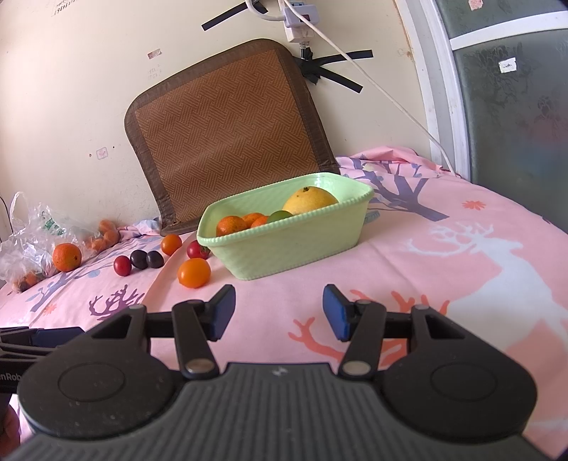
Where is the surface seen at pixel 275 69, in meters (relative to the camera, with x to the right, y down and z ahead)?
(-0.003, -0.306, 0.449)

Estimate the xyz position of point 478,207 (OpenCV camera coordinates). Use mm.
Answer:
(238, -24, 248)

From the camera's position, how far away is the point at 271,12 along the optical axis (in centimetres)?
41.8

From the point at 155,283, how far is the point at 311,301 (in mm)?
175

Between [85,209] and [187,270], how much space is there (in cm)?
52.3

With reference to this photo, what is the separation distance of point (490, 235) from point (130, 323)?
282 millimetres

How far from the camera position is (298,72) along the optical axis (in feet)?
1.497

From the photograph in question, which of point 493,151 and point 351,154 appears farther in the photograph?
point 351,154

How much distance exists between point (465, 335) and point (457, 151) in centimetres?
51.7

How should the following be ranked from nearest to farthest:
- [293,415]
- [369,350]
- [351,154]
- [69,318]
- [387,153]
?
1. [293,415]
2. [369,350]
3. [69,318]
4. [387,153]
5. [351,154]

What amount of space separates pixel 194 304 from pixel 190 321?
0.016 meters

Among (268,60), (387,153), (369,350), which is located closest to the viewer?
(369,350)

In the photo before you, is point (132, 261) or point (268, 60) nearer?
point (132, 261)

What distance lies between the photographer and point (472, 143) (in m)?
0.393

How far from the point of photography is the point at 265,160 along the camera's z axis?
0.510 m

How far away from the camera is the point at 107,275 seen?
1.138ft

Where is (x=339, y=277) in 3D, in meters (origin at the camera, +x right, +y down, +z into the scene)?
(0.052, 0.042, 0.214)

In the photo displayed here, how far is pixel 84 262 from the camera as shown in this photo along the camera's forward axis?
1.499 ft

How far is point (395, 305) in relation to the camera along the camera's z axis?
16.4cm

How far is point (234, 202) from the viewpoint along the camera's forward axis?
0.367 m

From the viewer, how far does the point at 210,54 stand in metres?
0.450

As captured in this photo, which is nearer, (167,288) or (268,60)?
(167,288)

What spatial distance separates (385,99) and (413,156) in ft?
0.464
